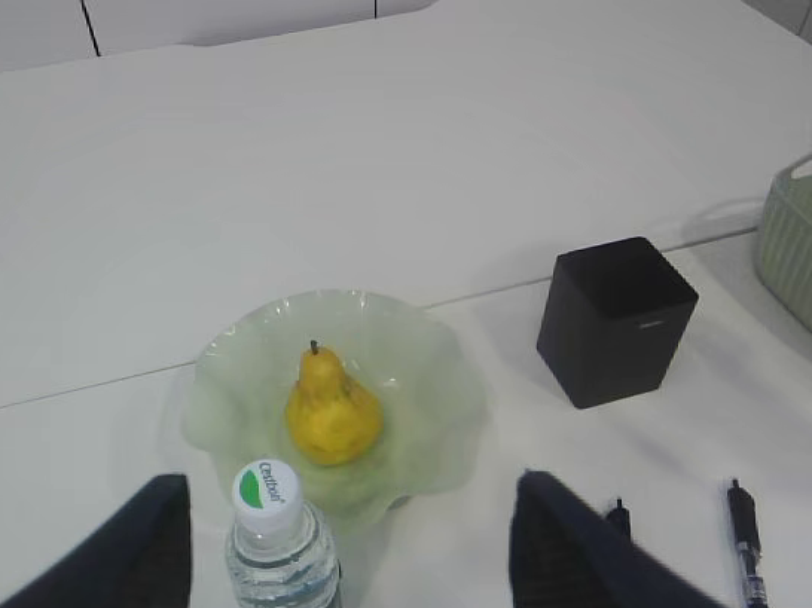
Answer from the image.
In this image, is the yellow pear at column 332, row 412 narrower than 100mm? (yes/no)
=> yes
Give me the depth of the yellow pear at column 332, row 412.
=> 51.3cm
